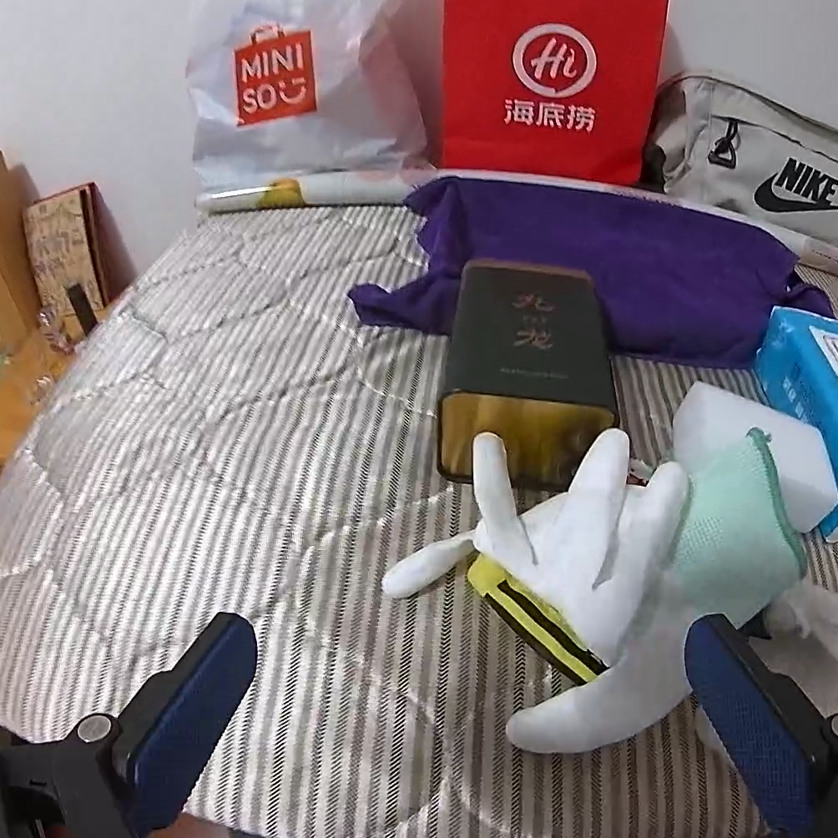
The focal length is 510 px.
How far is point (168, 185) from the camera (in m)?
0.574
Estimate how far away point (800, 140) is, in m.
0.416
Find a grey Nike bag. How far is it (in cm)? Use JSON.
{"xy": [724, 145], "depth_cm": 44.2}
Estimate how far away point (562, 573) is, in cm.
19.3
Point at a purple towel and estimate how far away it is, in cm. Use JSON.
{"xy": [691, 289], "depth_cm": 39.4}
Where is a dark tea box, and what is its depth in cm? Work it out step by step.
Position in the image: (529, 364)
Edges: (446, 367), (613, 385)
Size in pixels = √((613 - 446)² + (385 - 367)²) = 168 px
Physical size ≈ 7.6 cm
Depth = focal length × physical size / size in pixels = 510 × 7.6 / 168 = 23.1 cm
